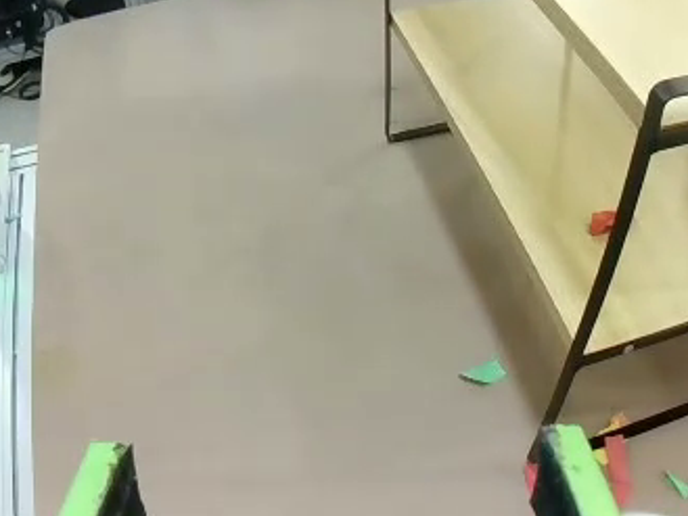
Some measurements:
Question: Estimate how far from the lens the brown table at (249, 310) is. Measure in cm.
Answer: 67.7 cm

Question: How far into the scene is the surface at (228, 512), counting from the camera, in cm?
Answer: 55.3 cm

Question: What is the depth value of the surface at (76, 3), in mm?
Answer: 2309 mm

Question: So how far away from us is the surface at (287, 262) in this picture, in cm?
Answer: 71.4 cm

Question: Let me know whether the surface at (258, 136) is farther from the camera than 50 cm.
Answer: yes

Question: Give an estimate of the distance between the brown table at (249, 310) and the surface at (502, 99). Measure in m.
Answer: 0.290 m

